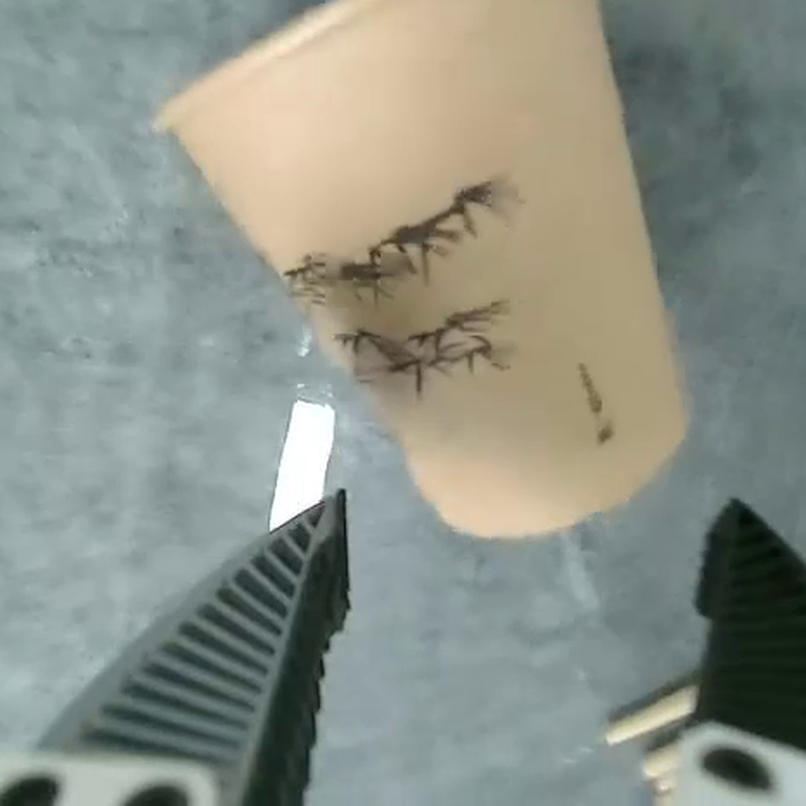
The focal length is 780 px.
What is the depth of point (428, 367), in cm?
12.1
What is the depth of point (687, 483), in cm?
18.8
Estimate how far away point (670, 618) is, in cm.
19.9
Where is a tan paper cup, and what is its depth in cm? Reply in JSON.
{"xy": [414, 149], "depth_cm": 10.3}
